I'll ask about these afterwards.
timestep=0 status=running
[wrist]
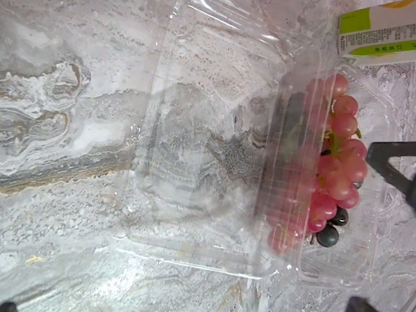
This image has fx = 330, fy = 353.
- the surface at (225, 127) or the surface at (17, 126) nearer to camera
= surface at (17, 126)
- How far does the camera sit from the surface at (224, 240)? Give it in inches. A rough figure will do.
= 11
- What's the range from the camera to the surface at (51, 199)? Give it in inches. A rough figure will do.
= 7
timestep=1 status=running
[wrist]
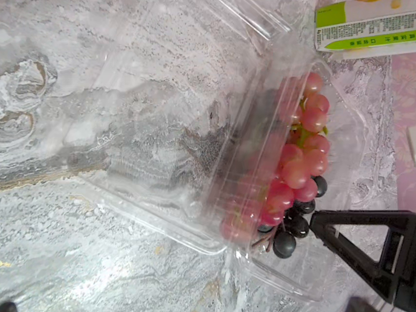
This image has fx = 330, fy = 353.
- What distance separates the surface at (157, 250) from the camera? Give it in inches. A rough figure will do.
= 10
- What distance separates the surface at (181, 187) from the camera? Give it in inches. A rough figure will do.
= 10
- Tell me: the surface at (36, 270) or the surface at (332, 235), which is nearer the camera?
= surface at (36, 270)
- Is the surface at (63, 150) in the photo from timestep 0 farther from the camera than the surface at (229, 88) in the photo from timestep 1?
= no
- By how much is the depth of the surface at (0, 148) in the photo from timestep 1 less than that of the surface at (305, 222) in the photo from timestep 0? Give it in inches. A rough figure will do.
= 4
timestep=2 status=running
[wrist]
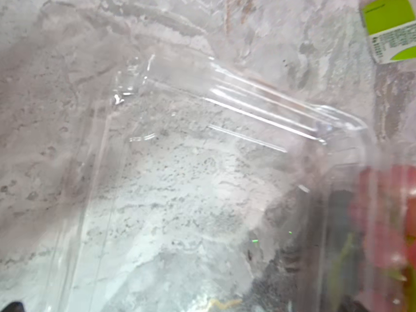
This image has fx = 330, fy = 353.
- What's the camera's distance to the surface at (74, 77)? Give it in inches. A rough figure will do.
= 5
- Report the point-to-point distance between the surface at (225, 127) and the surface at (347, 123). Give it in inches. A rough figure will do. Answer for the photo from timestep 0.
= 4
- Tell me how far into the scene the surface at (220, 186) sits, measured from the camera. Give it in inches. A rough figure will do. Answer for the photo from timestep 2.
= 7
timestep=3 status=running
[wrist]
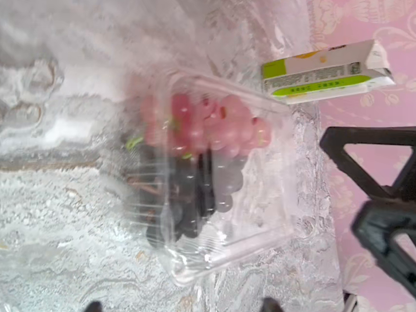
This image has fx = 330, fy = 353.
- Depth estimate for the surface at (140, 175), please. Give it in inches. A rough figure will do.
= 10
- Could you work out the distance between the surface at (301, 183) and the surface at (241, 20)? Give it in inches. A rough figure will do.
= 10
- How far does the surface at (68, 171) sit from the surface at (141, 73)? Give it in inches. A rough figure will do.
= 4
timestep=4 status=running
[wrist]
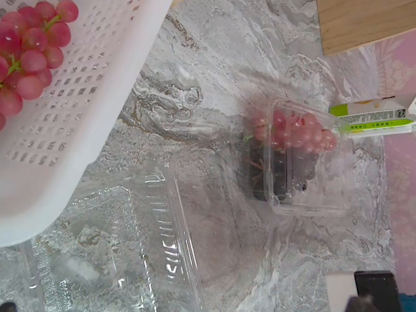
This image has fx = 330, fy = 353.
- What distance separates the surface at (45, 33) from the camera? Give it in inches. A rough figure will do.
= 10
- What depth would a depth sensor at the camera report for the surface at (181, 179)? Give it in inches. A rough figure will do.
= 15
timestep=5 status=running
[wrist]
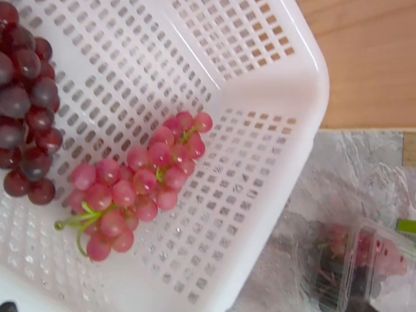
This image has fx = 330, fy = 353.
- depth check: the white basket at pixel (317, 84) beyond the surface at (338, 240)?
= no
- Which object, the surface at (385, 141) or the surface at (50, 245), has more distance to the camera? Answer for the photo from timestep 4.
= surface at (385, 141)
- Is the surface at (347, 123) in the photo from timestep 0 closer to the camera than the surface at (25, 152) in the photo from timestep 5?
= no
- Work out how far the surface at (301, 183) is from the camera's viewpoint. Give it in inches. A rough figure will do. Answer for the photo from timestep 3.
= 21
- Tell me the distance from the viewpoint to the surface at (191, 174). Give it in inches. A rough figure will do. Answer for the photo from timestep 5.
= 12
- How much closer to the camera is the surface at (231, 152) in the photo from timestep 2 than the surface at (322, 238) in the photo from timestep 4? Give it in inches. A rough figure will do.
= 15
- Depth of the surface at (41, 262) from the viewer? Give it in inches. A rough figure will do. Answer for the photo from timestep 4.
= 11
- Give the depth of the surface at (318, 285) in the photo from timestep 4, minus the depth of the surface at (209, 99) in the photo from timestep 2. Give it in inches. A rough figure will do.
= 14
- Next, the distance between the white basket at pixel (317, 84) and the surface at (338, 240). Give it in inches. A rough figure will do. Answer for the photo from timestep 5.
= 10
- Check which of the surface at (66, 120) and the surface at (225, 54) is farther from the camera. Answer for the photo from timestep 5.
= surface at (225, 54)
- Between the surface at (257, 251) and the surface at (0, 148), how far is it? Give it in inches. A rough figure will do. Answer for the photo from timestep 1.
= 10
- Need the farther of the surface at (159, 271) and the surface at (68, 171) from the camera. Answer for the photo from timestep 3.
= surface at (159, 271)
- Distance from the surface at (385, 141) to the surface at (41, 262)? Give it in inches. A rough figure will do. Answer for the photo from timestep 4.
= 30
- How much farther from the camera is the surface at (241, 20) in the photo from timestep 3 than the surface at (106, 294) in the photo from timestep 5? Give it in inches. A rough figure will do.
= 7
